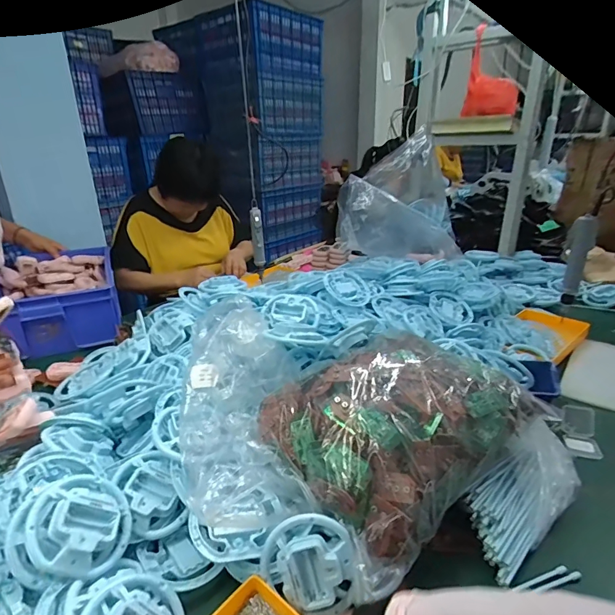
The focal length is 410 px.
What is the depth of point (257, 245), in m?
1.188
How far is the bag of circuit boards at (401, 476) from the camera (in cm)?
55.8
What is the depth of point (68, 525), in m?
0.416
